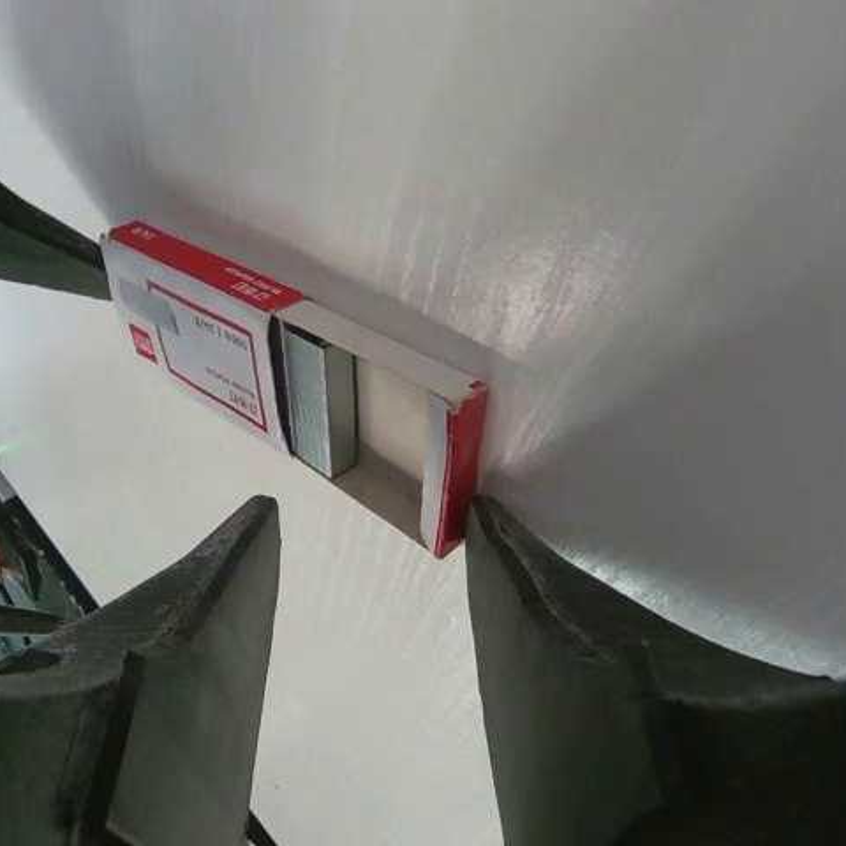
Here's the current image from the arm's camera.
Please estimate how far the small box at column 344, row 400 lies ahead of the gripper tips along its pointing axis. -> 0.020 m.
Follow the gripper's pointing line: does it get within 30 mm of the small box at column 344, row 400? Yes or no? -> Yes
